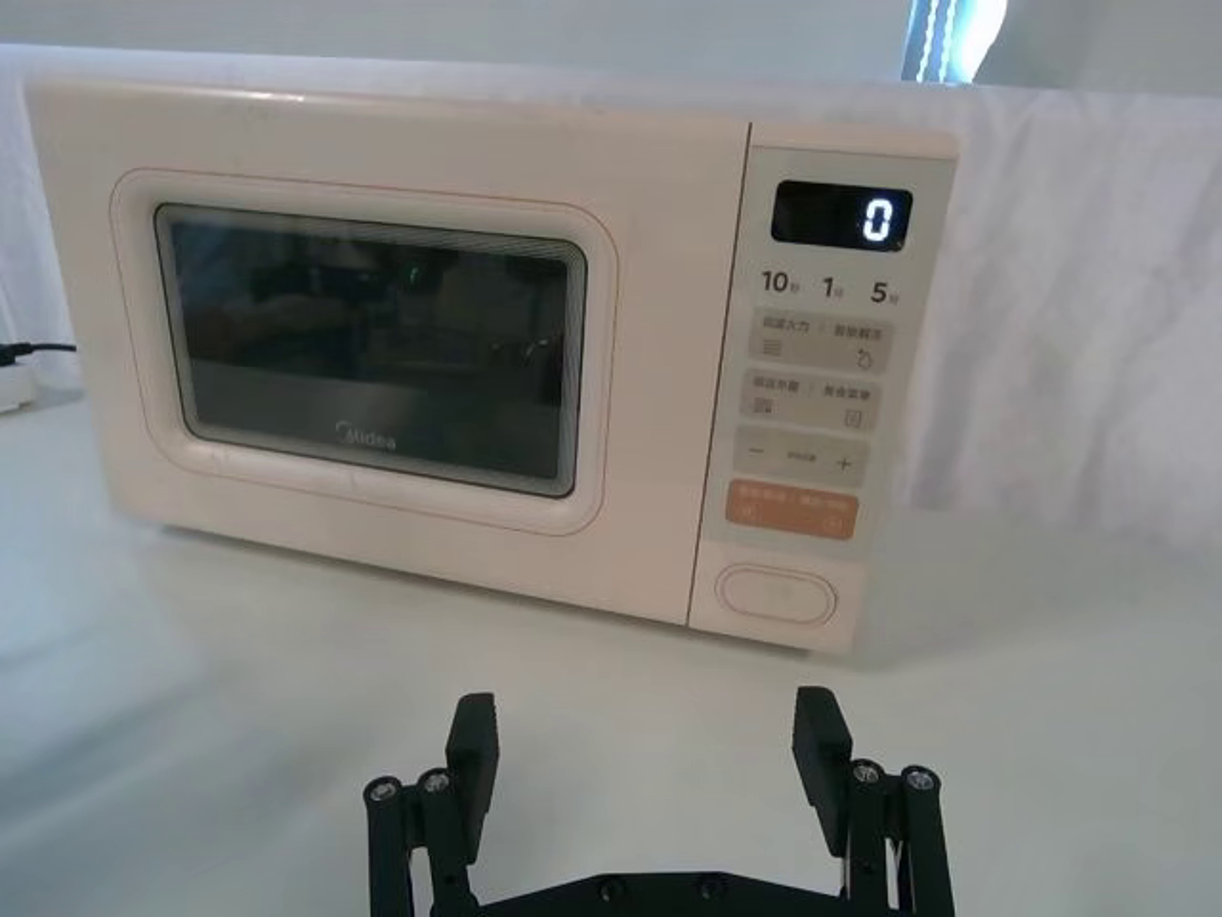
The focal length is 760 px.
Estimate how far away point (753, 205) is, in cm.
30.7
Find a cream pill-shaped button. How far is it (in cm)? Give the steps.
Position in the image: (778, 591)
Edges: (716, 586), (837, 603)
Span in the image = √((837 − 716)² + (603 − 586)²) = 122 px
Physical span ≈ 5.9 cm
Distance = focal length × physical span / span in the image = 760 × 5.9 / 122 = 36.8 cm
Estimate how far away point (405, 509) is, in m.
0.404
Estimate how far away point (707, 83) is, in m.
0.582
